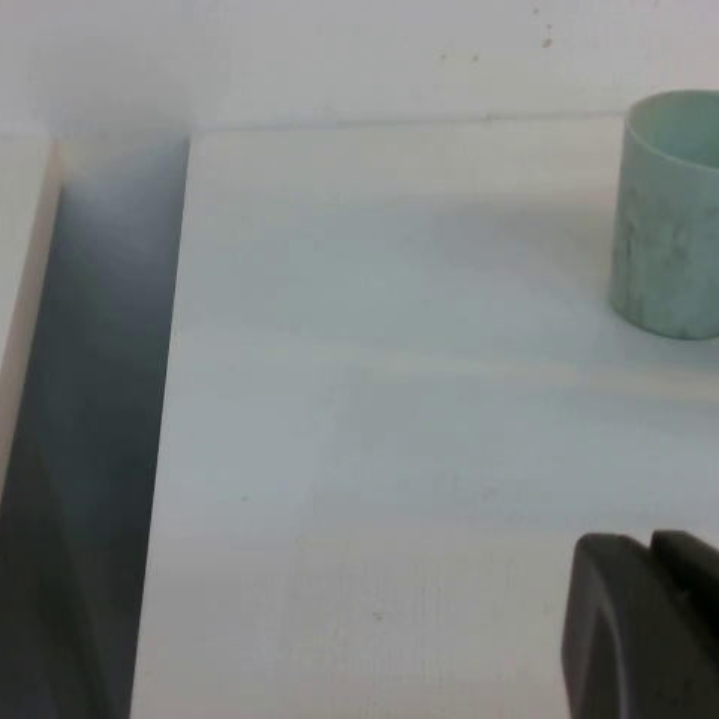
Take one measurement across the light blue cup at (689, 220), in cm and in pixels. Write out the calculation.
True span ≈ 11.0 cm
Edges: (689, 90), (689, 337)
Apparent span = 337 - 90 = 247 px
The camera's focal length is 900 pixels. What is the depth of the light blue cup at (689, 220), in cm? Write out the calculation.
Depth = focal length * true span / apparent span = 900 * 11.0 / 247 = 40.1 cm
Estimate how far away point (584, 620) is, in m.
0.10
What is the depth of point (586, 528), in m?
0.33
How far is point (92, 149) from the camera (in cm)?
60.6
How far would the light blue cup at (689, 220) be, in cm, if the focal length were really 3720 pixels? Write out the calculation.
Depth = focal length * true span / apparent span = 3720 * 11.0 / 247 = 165.7 cm
